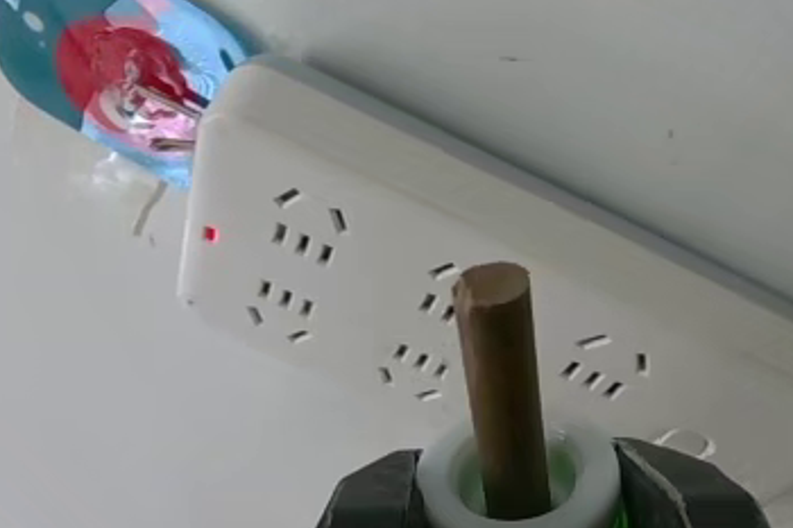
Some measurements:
Question: I'd like the distance from the camera to the brown wick. (in cm) A rough figure will do. Answer in JSON.
Answer: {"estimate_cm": 8}

